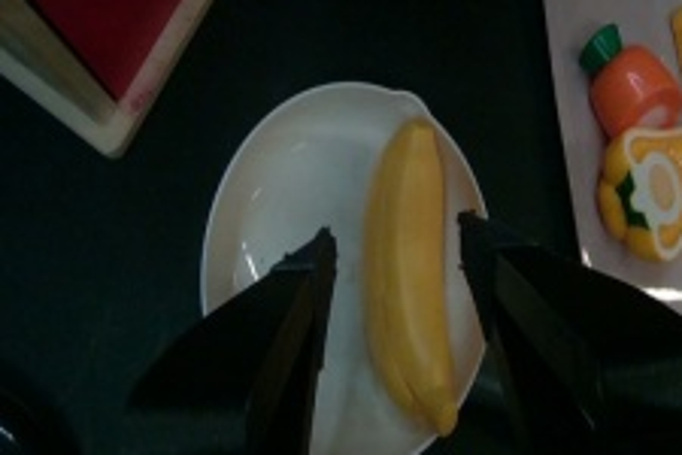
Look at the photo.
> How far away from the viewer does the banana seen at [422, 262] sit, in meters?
approximately 0.198 m
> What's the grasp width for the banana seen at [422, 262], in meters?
approximately 0.033 m
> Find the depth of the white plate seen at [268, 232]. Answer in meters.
approximately 0.215 m
